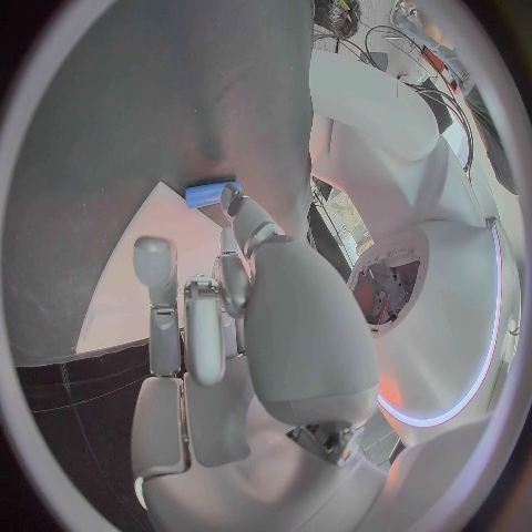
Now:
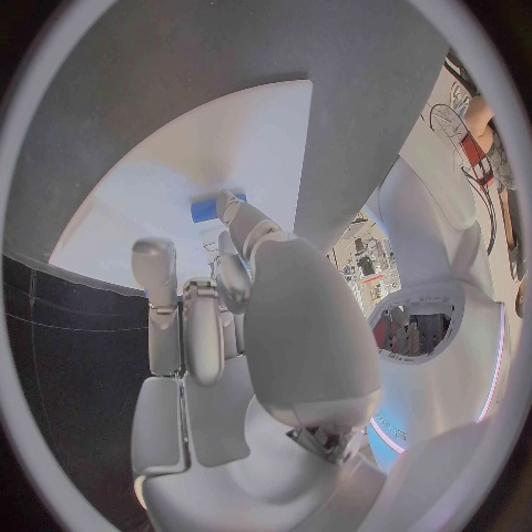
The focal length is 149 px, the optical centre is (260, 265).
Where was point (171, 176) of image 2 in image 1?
[128, 275]
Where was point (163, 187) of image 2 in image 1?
[128, 281]
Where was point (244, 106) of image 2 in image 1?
[137, 226]
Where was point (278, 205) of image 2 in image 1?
[211, 242]
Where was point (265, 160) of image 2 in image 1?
[174, 233]
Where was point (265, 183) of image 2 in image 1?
[187, 241]
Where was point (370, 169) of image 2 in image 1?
[278, 164]
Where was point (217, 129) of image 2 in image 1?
[134, 243]
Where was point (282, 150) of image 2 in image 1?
[180, 221]
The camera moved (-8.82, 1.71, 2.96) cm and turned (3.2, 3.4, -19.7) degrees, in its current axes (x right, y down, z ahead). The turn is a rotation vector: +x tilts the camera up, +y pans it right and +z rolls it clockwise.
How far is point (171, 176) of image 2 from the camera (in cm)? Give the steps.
Same point in image 1: (128, 275)
Lens distortion: too large to triangulate
Depth by eye ≈ 9.4 cm
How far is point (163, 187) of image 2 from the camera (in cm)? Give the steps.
Same point in image 1: (128, 281)
Lens distortion: too large to triangulate
Depth by eye ≈ 10.1 cm
